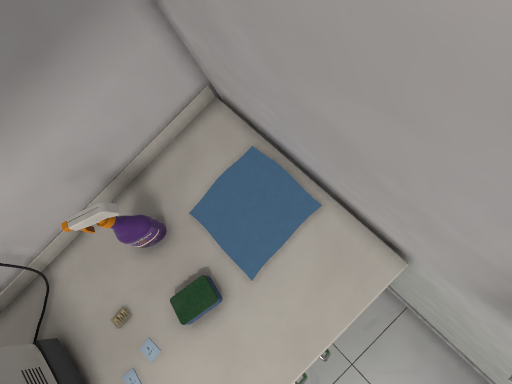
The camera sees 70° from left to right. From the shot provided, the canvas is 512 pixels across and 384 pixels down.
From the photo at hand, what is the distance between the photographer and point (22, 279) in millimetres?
893

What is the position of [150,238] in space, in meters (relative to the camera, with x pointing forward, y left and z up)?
(0.813, 0.236, -0.104)

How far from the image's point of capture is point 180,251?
83.4 centimetres

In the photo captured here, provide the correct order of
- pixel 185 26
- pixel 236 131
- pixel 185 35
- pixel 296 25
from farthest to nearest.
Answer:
pixel 236 131 > pixel 185 35 > pixel 185 26 > pixel 296 25

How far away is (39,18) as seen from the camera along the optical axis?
0.55 meters

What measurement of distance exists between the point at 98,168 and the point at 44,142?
0.495 ft

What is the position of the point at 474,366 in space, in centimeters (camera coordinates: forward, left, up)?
(127.4, -76.6, -61.2)

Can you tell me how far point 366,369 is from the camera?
1435 mm

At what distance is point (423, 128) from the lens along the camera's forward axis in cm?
28.1

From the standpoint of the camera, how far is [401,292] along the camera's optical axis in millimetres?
1290

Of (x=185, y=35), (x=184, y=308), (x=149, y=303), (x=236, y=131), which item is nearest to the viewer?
(x=185, y=35)

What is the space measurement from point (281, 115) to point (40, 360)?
0.70 m

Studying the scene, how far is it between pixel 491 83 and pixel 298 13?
15.9 centimetres

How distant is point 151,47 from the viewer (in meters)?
0.72

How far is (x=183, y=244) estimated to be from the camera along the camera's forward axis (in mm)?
837

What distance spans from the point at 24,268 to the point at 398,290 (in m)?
1.17

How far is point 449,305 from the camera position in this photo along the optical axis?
0.78 metres

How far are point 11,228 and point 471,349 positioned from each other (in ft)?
4.06

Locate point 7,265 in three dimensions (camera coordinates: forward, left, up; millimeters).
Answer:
(799, 546, -162)

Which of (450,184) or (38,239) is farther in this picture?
(38,239)

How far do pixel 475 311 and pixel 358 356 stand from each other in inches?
37.00

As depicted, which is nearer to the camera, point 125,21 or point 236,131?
point 125,21

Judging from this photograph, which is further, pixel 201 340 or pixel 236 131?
pixel 236 131
